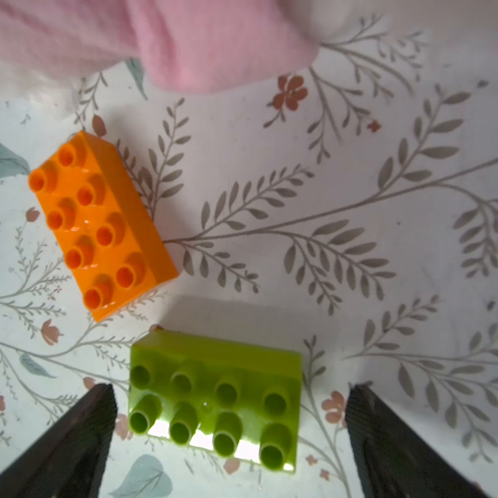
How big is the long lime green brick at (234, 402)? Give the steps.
Physical size ≈ 6.2 cm
Edges: (130, 384), (299, 413)
Apparent size = sqrt((299 - 130)^2 + (413 - 384)^2) = 171 px
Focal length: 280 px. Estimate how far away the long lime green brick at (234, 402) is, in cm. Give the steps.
Distance from the camera = focal length * physical size / apparent size = 280 * 6.2 / 171 = 10.2 cm
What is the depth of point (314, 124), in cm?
10.7
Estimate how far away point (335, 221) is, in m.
0.107
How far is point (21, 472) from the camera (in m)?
0.061
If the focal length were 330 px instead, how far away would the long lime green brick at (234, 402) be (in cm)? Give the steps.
Distance from the camera = focal length * physical size / apparent size = 330 * 6.2 / 171 = 12.0 cm
